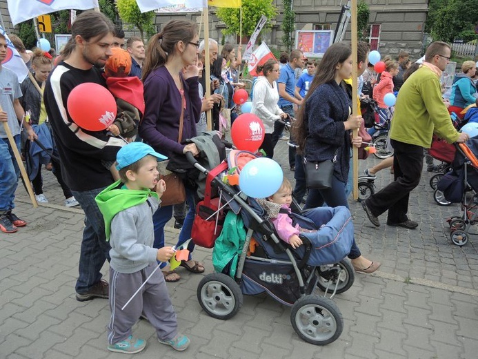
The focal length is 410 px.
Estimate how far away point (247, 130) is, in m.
3.355
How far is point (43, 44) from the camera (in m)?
8.836
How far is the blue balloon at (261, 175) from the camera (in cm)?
259.0
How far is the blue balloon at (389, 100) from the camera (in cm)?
798.4
